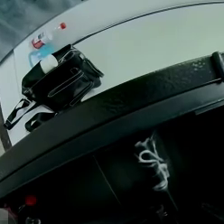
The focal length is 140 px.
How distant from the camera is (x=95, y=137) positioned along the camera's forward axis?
3.89 inches

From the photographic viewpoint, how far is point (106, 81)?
807 mm

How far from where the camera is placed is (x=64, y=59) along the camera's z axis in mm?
607

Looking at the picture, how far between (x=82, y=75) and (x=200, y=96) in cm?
60.3

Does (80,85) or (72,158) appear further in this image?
(80,85)

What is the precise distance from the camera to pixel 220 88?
0.075 metres

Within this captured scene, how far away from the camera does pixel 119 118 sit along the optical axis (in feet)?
0.309

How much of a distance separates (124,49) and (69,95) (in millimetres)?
388

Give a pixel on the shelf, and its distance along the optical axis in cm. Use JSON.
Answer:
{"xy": [150, 97], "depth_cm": 8.9}

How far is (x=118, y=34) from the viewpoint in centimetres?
82.9

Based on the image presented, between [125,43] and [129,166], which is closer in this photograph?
[129,166]

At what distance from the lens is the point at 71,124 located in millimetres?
105

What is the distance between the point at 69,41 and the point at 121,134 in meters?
0.969

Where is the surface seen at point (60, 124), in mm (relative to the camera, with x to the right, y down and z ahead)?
(-38, 8, 108)

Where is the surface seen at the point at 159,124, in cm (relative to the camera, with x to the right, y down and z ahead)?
(3.1, 0.8, 8.8)

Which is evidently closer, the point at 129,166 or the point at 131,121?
the point at 131,121

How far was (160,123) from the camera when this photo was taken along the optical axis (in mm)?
87

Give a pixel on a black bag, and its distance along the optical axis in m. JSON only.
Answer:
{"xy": [60, 82], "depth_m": 0.638}
